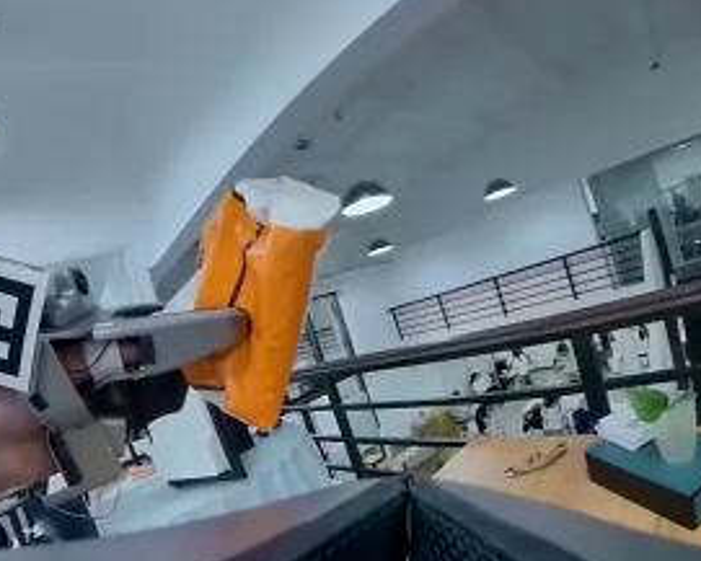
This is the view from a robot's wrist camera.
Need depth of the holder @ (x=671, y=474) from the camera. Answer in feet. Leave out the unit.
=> 1.4
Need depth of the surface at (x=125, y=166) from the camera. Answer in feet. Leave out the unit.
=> 11.8
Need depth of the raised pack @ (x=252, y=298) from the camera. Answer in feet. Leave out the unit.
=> 0.9
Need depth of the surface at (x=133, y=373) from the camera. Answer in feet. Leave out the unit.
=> 0.8
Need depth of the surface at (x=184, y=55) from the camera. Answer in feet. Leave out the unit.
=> 8.4
